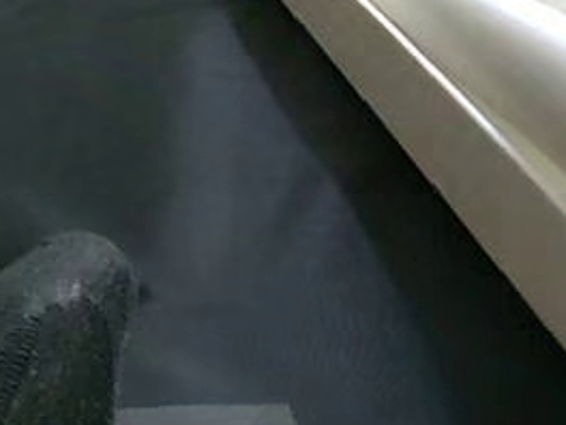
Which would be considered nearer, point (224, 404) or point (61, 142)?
point (224, 404)

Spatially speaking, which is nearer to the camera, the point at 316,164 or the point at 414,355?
the point at 414,355

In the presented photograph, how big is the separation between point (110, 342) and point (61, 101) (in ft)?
0.761

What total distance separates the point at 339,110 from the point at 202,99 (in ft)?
0.163

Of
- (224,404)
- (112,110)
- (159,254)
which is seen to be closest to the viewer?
(224,404)

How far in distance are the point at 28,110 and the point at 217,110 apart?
0.068 m

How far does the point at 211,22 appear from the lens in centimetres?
34.2

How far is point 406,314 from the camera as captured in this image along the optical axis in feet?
0.719

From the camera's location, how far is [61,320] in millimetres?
78

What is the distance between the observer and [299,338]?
21.5 cm

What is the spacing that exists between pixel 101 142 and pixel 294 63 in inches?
2.90

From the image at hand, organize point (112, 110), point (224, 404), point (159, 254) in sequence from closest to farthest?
point (224, 404) < point (159, 254) < point (112, 110)

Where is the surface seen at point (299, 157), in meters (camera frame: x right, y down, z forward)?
(0.005, -0.017, 0.270)

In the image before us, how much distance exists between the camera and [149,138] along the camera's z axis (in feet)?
0.948

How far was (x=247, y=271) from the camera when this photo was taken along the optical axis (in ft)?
0.769

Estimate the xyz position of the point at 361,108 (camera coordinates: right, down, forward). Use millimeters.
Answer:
(25, -34, 284)

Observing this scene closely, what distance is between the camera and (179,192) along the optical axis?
0.869 ft

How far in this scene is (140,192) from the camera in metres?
0.267

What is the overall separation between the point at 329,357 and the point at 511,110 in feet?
0.246

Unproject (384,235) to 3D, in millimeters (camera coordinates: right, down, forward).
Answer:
(28, 6, 241)

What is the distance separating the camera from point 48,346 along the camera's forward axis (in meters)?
0.074

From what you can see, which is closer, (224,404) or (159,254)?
(224,404)

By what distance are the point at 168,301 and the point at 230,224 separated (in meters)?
0.034
